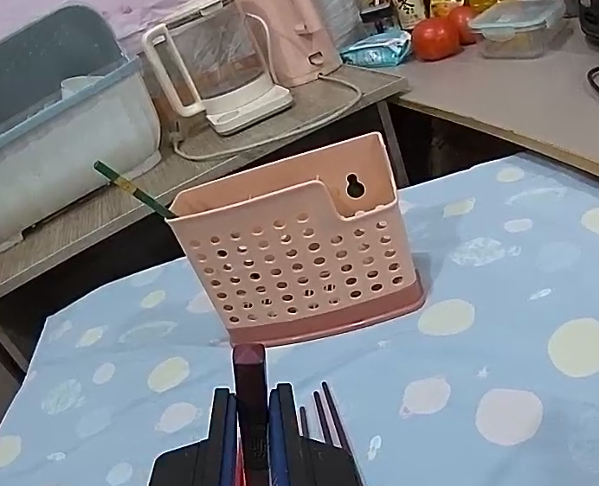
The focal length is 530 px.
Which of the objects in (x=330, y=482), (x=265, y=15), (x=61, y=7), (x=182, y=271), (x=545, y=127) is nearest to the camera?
(x=330, y=482)

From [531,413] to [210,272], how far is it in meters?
0.282

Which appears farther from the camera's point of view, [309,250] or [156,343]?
[156,343]

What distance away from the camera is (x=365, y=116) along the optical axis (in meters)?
0.848

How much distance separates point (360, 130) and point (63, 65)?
0.554 meters

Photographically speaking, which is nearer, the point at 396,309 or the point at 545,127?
the point at 396,309

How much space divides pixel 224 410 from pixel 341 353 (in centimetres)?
34.5

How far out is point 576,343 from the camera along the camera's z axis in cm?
35.9

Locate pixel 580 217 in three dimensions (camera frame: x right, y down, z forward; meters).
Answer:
(0.279, -0.028, 0.481)

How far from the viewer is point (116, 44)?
2.760ft

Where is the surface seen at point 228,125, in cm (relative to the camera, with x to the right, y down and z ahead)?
(-11.2, -19.0, 85.2)

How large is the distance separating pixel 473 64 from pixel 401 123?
167 mm

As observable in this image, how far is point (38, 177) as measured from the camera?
30.23 inches

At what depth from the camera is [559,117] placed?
0.599 meters

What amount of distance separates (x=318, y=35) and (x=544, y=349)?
0.744m

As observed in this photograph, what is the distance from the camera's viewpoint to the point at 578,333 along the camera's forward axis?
1.198 ft

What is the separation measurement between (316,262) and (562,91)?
1.549 feet

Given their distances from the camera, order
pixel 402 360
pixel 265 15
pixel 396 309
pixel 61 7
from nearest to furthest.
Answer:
1. pixel 402 360
2. pixel 396 309
3. pixel 61 7
4. pixel 265 15

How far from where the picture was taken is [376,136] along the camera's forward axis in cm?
43.6

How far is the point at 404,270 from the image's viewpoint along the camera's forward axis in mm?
448

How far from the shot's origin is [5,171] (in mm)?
737

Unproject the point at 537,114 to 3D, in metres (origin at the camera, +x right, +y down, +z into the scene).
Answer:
(0.304, -0.165, 0.623)

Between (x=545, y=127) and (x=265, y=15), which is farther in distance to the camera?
(x=265, y=15)
